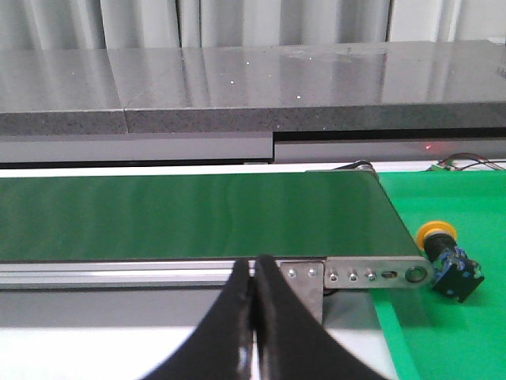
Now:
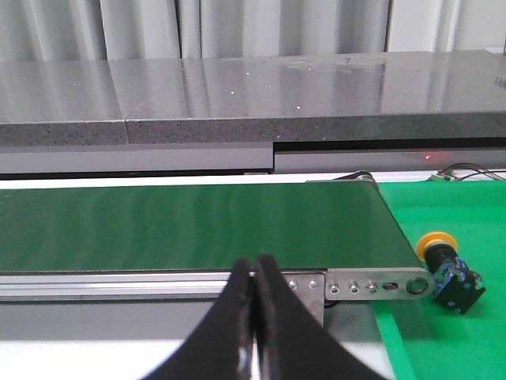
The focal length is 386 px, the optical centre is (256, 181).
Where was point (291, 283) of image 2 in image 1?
[290, 272]
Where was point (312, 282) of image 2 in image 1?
[311, 270]
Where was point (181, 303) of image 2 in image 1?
[181, 291]
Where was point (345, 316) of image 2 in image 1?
[344, 303]
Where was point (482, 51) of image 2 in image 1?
[484, 41]
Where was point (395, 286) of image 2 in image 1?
[394, 275]
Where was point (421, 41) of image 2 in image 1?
[422, 31]
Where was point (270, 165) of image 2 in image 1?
[270, 155]
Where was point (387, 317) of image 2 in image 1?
[386, 305]
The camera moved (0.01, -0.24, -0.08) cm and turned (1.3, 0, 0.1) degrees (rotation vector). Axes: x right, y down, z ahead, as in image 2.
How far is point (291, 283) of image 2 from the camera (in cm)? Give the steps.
Match in image 1: (290, 272)
Lens distortion: small
Corrected for the turn = (290, 272) rotated by (-1.3, 0, -0.1) degrees = (290, 281)
Shift in y = 281 - 283 = -2 px, too small to triangulate
Estimated depth: about 30.6 cm
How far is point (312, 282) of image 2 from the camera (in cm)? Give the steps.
Match in image 1: (311, 270)
Lens distortion: small
Corrected for the turn = (311, 270) rotated by (-1.3, 0, -0.1) degrees = (311, 279)
Shift in y = 279 - 282 = -3 px, too small to triangulate
Estimated depth: about 30.4 cm
